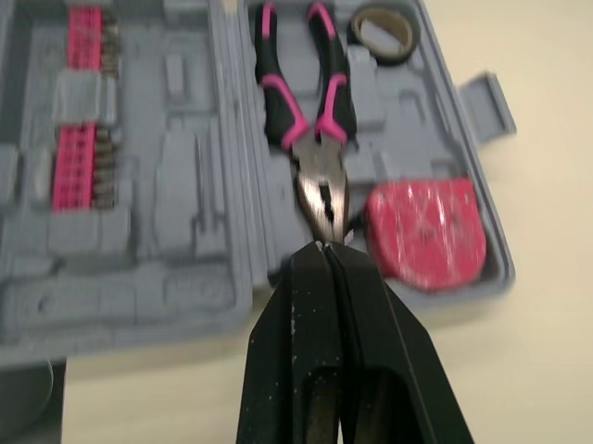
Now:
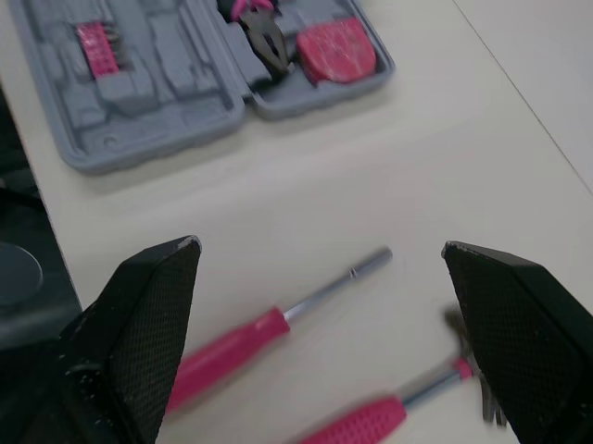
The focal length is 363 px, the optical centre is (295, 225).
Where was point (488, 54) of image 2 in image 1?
out of view
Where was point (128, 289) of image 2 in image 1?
on the gripper
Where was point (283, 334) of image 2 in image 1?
out of view
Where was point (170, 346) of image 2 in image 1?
on the gripper
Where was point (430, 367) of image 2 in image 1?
out of view
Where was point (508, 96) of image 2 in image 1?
out of view
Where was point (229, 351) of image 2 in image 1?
out of view
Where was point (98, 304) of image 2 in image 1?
on the gripper
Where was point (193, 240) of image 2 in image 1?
on the gripper
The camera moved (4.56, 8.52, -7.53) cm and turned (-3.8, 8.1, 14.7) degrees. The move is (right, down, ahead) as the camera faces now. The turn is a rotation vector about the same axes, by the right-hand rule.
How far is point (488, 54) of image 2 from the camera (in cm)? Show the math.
Same point in image 1: out of view, so can't triangulate
Depth by eye ≈ 34.7 cm
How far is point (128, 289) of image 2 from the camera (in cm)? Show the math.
Same point in image 1: it moves with the camera, so can't triangulate
Depth by eye ≈ 6.6 cm
